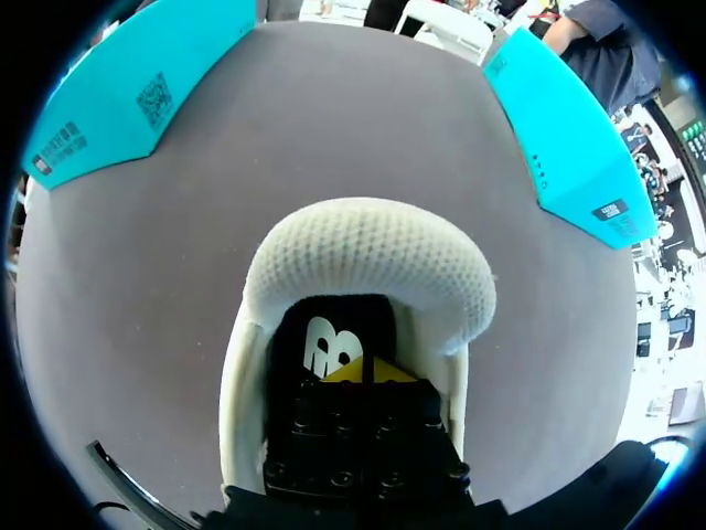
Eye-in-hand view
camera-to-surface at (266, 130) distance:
15.0 cm
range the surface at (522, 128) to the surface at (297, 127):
28.1 cm
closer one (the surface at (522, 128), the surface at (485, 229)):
The surface at (485, 229)
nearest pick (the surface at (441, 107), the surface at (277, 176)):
The surface at (277, 176)
